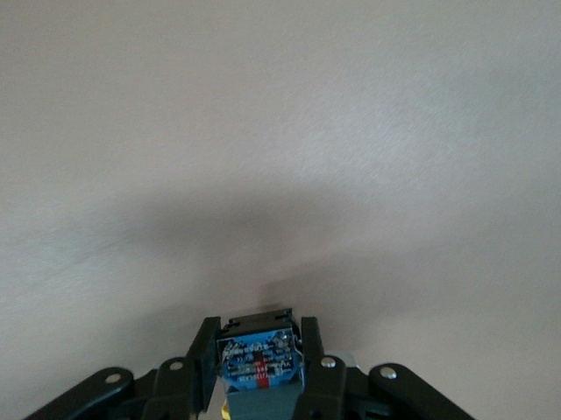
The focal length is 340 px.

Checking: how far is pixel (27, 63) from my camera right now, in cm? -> 17.6 cm
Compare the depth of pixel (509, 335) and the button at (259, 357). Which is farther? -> pixel (509, 335)
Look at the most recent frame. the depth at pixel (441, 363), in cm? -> 18.0 cm
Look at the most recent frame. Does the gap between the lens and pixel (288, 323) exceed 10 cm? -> yep
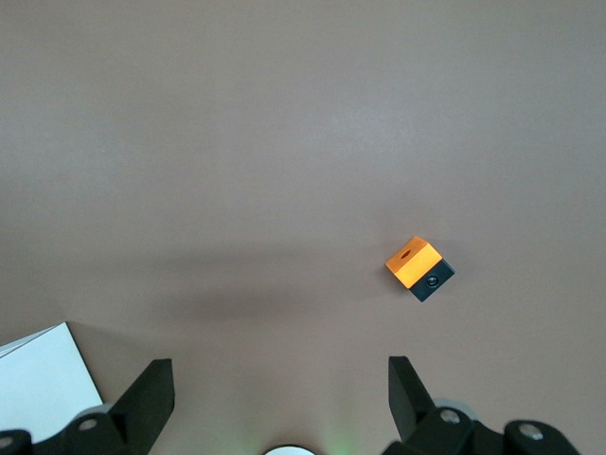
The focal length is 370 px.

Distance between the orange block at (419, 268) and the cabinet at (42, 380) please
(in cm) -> 61.6 cm
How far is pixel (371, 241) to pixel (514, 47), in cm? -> 38.9 cm
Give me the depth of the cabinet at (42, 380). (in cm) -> 57.2 cm
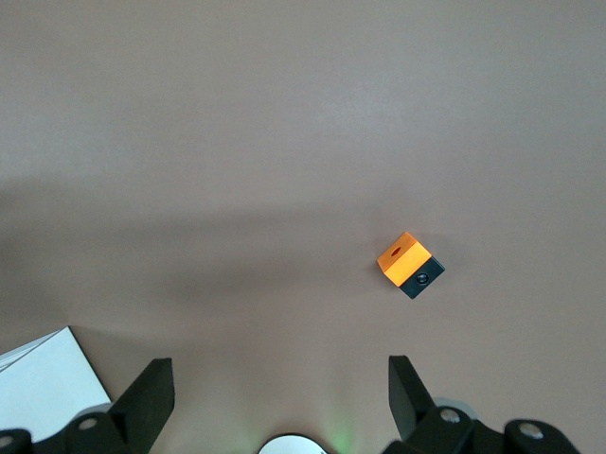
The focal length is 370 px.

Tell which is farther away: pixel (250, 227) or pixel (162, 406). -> pixel (250, 227)
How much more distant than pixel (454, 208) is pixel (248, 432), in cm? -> 11.2 cm
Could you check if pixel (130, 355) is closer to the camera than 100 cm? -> yep
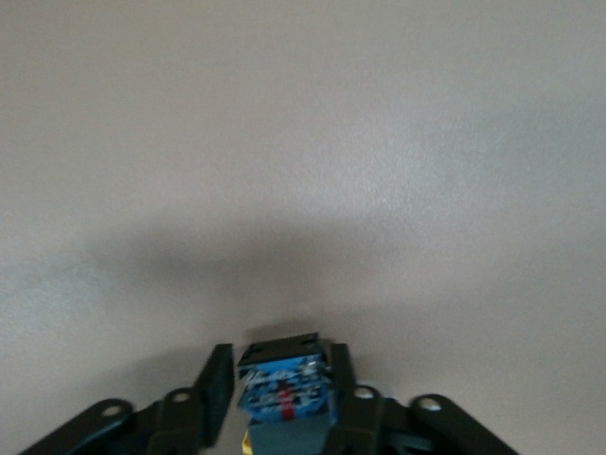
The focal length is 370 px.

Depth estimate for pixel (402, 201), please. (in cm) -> 16.1 cm
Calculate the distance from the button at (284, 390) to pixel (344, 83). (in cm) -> 12.9 cm
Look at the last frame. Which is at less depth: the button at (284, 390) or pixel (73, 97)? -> the button at (284, 390)
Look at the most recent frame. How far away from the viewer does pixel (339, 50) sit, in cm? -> 15.9 cm
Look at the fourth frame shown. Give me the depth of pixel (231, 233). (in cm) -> 16.2 cm
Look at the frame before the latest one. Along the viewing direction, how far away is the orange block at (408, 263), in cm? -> 56.6 cm
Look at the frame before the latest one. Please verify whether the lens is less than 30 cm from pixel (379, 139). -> nope
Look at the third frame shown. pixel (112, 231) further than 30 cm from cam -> yep
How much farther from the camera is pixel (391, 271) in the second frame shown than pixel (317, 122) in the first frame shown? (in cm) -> 41.9 cm
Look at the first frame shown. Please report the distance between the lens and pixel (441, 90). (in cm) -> 17.0 cm
